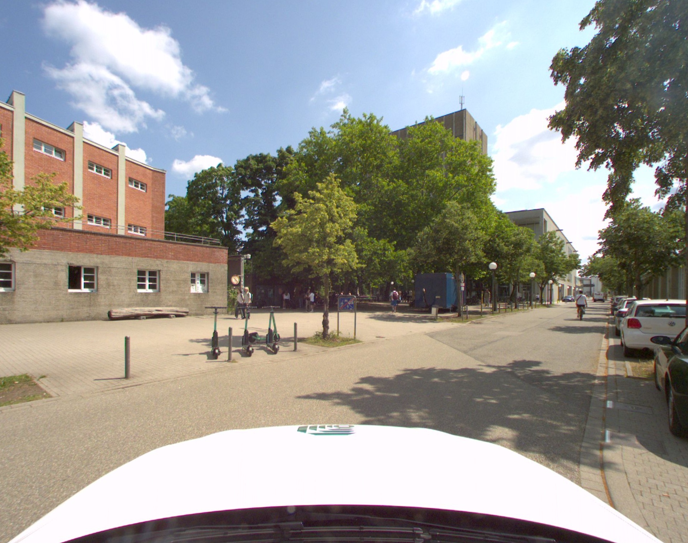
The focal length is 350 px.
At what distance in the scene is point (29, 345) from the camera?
30.0ft

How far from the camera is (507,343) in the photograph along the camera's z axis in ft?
39.3

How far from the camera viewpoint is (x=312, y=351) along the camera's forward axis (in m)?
9.74

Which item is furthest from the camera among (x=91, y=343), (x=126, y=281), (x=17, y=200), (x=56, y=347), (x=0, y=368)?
(x=126, y=281)

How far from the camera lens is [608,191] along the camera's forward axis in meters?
9.63

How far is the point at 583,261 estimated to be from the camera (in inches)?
2002

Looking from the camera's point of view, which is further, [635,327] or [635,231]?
[635,231]

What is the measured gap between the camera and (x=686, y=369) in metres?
3.69

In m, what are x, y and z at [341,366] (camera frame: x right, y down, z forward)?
(-0.09, 2.10, 7.69)

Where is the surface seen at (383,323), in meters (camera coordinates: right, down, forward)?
(2.10, 2.85, 19.33)

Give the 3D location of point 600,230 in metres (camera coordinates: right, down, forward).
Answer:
(12.98, -1.99, 18.93)

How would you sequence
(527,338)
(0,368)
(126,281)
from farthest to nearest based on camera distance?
(126,281), (527,338), (0,368)

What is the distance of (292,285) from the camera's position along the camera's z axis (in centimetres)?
3631

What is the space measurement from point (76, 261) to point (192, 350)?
33.3ft

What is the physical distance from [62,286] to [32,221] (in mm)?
11560

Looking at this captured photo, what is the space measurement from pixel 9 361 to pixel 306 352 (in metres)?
6.78

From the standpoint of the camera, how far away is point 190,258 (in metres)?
19.6

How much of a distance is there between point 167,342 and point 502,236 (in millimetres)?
27364

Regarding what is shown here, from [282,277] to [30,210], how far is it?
2574 centimetres

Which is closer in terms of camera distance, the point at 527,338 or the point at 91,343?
the point at 91,343

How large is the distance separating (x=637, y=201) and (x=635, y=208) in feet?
5.40

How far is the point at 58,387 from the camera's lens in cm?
549

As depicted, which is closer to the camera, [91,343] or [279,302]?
[91,343]
